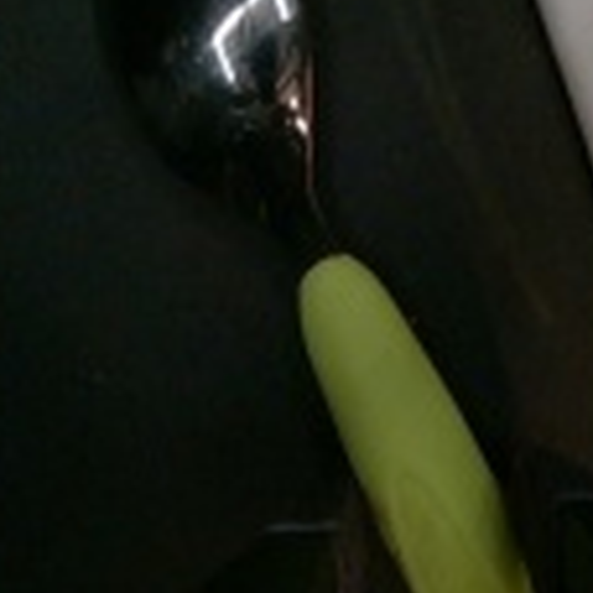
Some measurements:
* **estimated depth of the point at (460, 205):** 13.8 cm
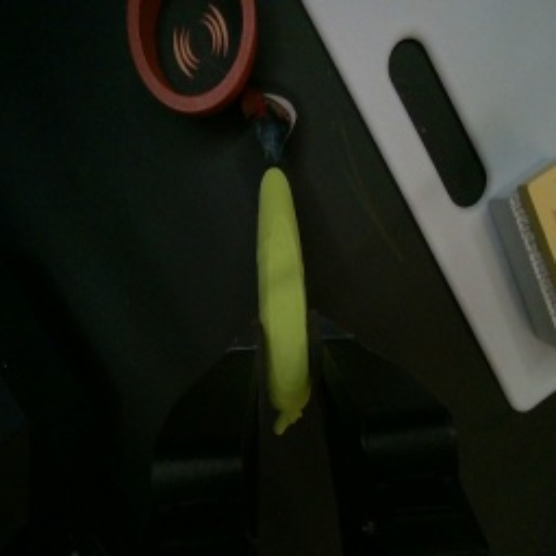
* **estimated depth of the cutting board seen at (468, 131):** 19.1 cm
